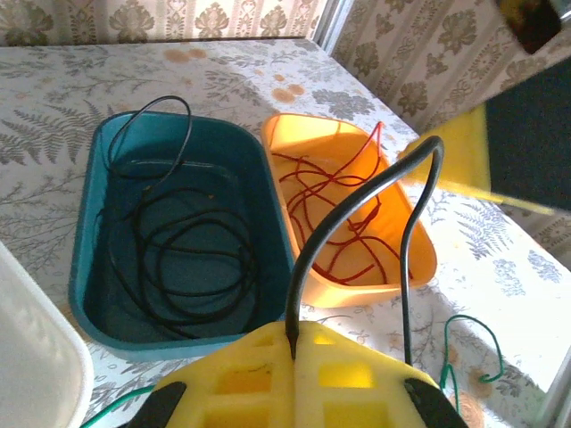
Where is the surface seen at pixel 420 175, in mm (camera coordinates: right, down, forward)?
(58, -17, 153)

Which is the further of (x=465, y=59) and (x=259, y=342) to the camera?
(x=465, y=59)

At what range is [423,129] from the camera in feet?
2.30

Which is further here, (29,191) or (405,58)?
(405,58)

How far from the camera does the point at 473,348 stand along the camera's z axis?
383 millimetres

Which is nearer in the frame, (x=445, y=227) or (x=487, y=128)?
(x=487, y=128)

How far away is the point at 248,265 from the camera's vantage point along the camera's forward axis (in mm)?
348

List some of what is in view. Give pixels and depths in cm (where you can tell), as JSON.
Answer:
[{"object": "orange bin", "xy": [419, 254], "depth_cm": 37.1}, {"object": "red cables", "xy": [348, 242]}, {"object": "teal bin", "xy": [86, 242], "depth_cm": 25.4}]

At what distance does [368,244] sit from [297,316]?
1.151ft

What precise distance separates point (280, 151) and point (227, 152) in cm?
8.9

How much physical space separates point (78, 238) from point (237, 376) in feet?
0.73

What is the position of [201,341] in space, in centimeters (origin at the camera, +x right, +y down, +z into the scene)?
(-5.8, 8.4, 23.0)

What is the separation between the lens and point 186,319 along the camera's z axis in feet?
0.98

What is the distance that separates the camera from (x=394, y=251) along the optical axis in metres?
0.41

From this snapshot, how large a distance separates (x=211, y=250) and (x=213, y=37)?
464 millimetres

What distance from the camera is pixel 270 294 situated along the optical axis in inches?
12.54

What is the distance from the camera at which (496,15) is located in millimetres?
547

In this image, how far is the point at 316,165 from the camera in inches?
19.11
